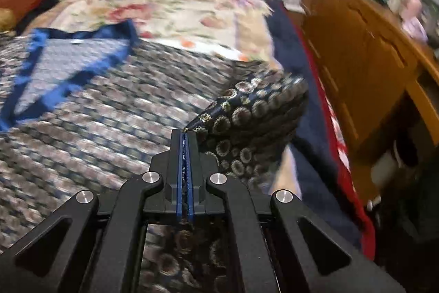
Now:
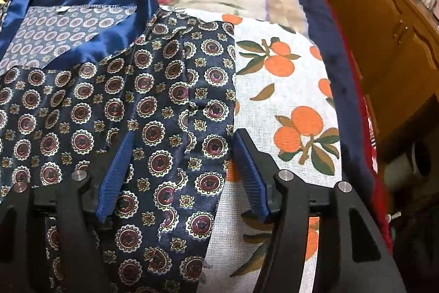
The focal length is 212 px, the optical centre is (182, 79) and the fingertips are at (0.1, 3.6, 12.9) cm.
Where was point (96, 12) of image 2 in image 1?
[101, 44]
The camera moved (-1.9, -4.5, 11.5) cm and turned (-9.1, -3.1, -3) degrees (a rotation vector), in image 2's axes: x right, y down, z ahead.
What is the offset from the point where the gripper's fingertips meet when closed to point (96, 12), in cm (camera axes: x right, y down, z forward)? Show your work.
In image 1: (101, 44)
Lens distortion: large, but it has little effect on this depth
Without the rotation = (101, 44) rotated by (9.1, 3.1, 3) degrees = (114, 5)
Shift in x = 114 - 96 = 18 px
Pixels from centre = 114 - 182 = -68 px
Depth = (focal length × move right - pixels from centre × move ahead) / shift = (212 × (-1.9) - (-68) × 11.5) / 18 = (-402.8 - (-782)) / 18 = 379.2 / 18 = 21.1 cm
Right of the camera ≈ -9.4 cm
Down from the camera ≈ -7.3 cm
Offset = (right, down, depth) - fingertips = (-9.4, -7.3, 21.1) - (0.1, 3.6, 12.9) = (-9.5, -10.9, 8.2) cm
Would the fingertips close on that exact spot? no
